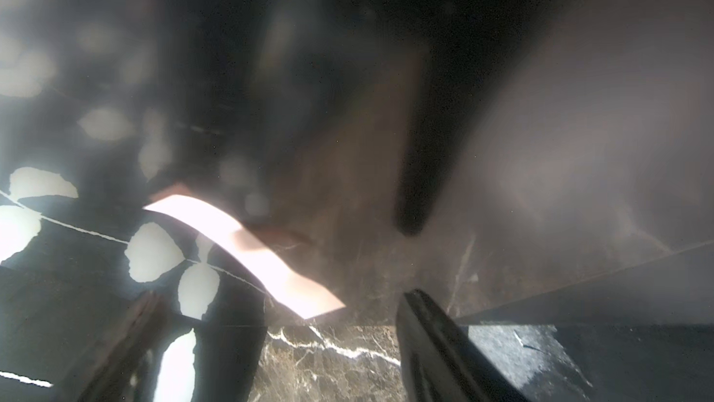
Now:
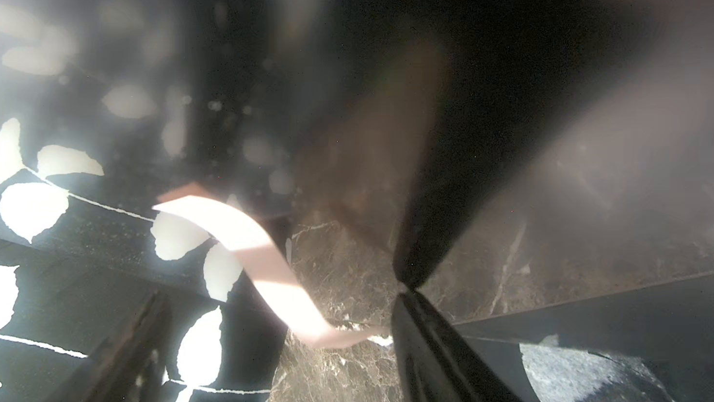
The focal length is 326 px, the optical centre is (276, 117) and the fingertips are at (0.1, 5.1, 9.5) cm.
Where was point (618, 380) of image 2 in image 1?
[546, 369]
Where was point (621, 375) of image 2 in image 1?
[548, 364]
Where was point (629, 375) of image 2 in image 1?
[555, 363]
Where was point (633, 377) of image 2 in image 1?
[558, 364]
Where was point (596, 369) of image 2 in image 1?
[529, 360]
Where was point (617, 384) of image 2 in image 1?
[545, 372]
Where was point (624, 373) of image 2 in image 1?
[550, 362]
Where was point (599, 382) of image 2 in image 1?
[532, 372]
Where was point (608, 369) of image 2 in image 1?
[539, 360]
